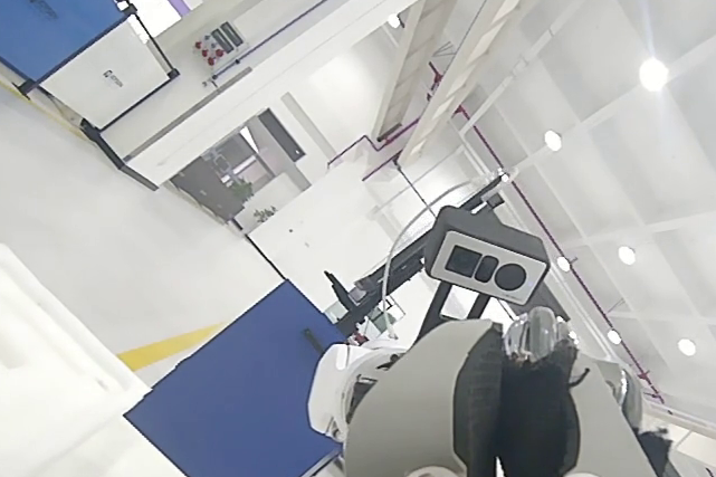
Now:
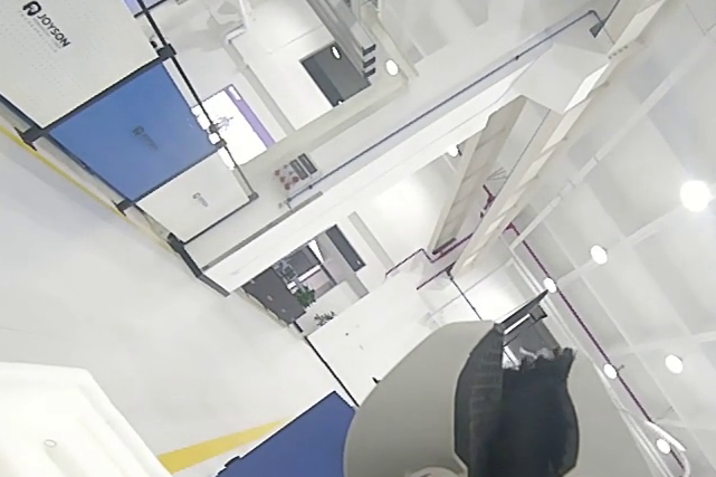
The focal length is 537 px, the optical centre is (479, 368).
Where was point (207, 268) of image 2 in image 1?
[129, 159]
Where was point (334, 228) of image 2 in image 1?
[267, 112]
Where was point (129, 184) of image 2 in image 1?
[29, 62]
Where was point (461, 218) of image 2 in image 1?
[407, 100]
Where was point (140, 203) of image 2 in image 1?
[44, 85]
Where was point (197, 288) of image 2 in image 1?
[121, 181]
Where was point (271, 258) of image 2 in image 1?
[200, 147]
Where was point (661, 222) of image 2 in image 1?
[618, 105]
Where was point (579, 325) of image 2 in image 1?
[532, 217]
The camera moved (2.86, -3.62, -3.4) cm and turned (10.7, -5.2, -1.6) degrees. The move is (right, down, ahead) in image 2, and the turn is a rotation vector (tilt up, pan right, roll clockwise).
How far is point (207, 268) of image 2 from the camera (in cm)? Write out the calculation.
Match in image 1: (129, 159)
Lens distortion: too large to triangulate
Depth by eye ≈ 484.8 cm
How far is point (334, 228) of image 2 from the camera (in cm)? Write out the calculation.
Match in image 1: (267, 112)
Lens distortion: small
Corrected for the turn = (267, 112) rotated by (-10.7, 5.2, 1.6) degrees = (339, 227)
Disparity in x = 339 - 334 = 5 px, too small to triangulate
Depth by eye ≈ 677.6 cm
